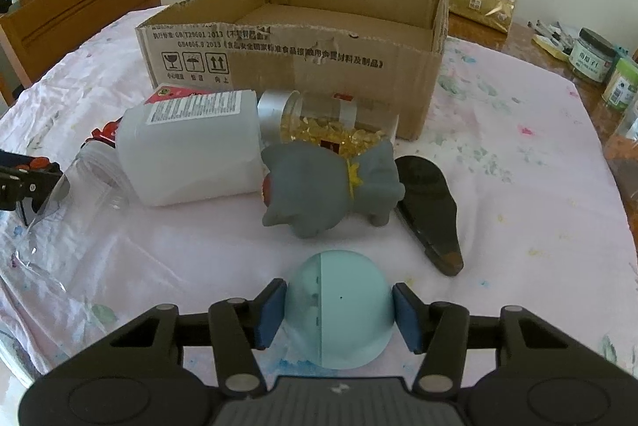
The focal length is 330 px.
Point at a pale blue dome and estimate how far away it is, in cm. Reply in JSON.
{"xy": [340, 307], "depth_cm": 12.5}
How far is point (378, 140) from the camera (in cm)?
19.6
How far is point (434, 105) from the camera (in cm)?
27.7
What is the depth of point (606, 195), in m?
0.232
